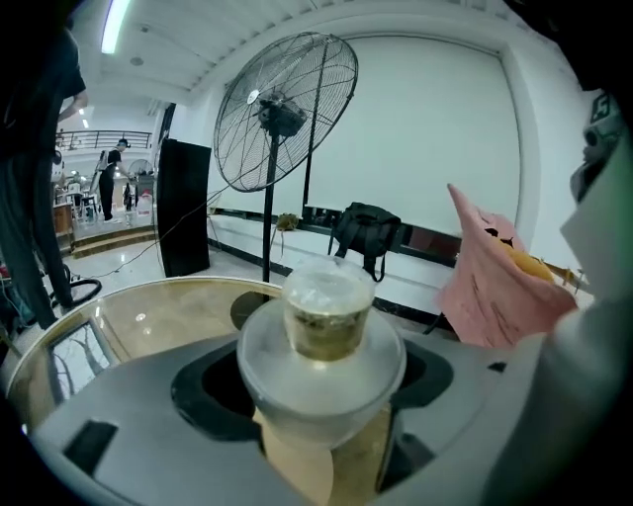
Seen from the camera, which is farther off, the spot at 421,208 or the spot at 306,216? Answer: The spot at 306,216.
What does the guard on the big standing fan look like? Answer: It is a round cage of thin dark wires spreading out from the centre.
The black speaker at 183,203 is how far from the camera? Answer in inches. Roughly is fine. Answer: 36 inches.
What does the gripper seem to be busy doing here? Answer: Handling a small clear container
Which is closer to where the photo was taken from, the spot at 324,193 or the black bag at 366,233? Answer: The black bag at 366,233.
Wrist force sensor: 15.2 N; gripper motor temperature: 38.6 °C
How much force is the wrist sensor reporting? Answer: 15.2 N
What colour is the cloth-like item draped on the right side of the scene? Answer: It is pink.
